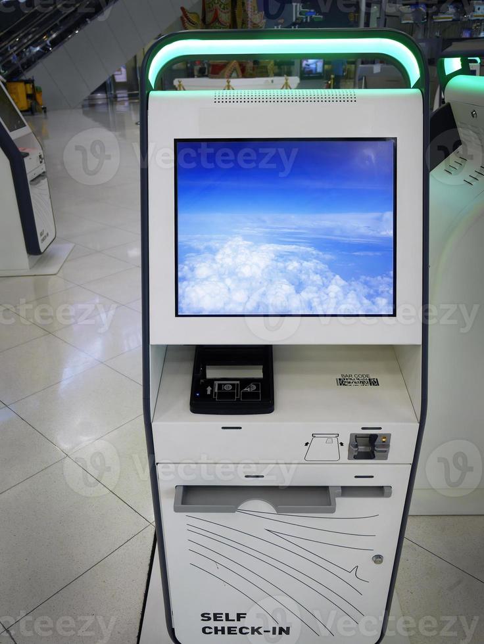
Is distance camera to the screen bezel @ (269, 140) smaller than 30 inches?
Nope.
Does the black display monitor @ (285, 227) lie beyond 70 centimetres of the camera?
Yep.
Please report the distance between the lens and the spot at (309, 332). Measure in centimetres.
The spot at (309, 332) sits about 133 centimetres away.
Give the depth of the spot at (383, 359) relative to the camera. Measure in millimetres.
Around 1498 millimetres.
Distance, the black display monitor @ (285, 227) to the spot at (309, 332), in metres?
0.19 metres
